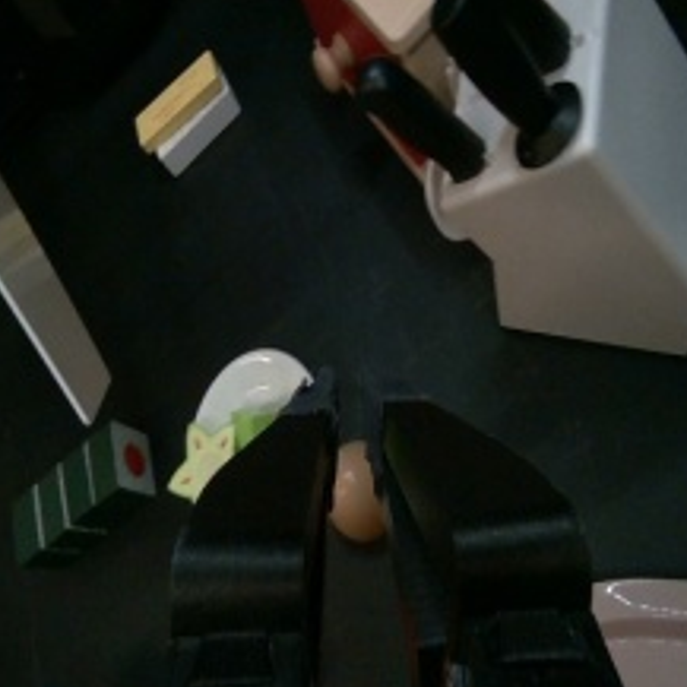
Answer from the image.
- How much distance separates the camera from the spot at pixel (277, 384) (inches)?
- 12.8 in
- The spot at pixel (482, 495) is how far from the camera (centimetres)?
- 8.0 cm
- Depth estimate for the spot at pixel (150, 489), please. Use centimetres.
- 33.7 cm
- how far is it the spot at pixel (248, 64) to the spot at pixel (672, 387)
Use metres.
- 0.355 m
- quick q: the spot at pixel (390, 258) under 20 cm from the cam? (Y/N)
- N
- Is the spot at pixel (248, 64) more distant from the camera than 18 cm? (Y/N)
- Y
